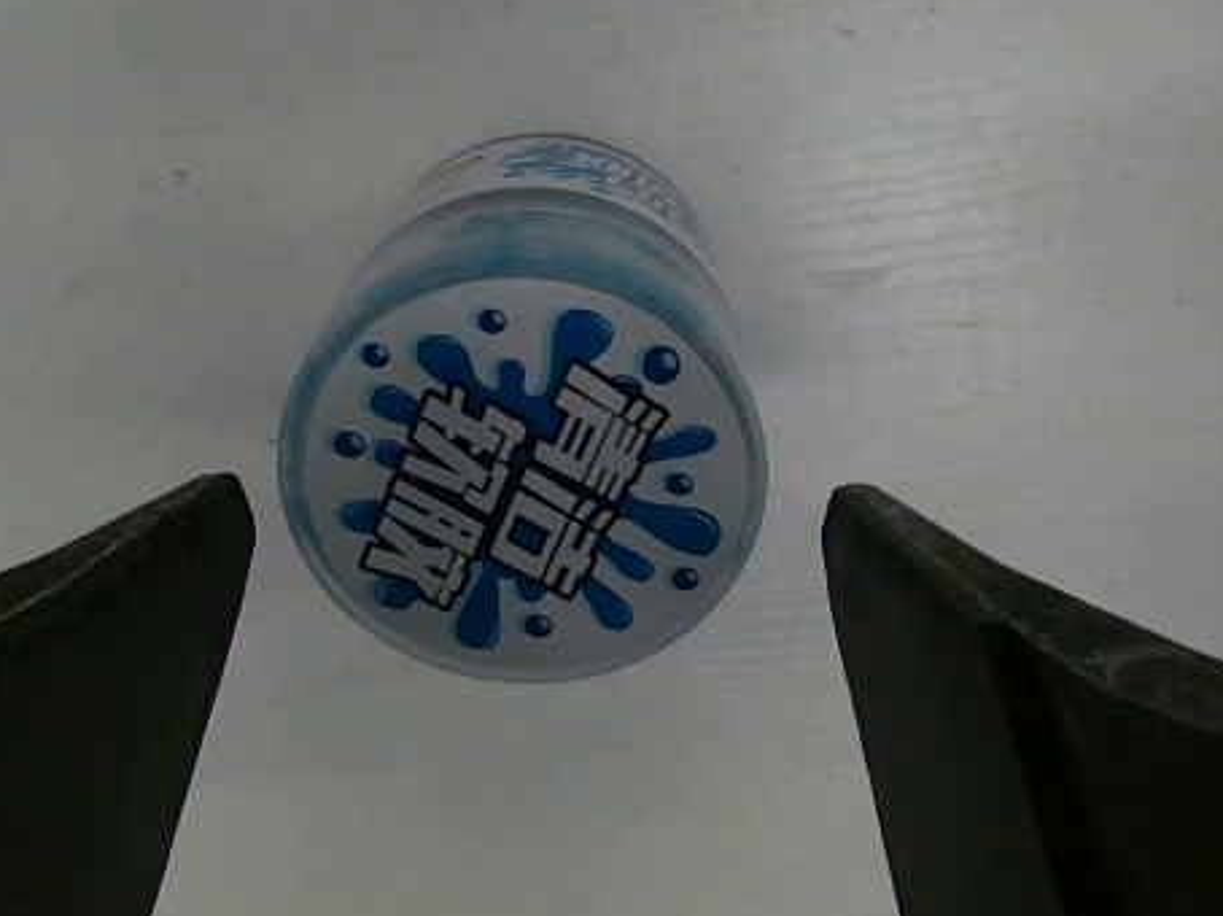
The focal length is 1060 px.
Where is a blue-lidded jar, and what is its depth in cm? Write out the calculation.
Pixel: (521, 440)
Edge pixels: (282, 478), (732, 357)
Span in pixels = √((732 - 282)² + (478 - 357)²) = 466 px
Real span ≈ 6.0 cm
Depth = focal length · real span / span in pixels = 1060 · 6.0 / 466 = 13.6 cm
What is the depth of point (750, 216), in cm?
19.3
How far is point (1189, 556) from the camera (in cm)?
22.0
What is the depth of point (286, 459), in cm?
13.8
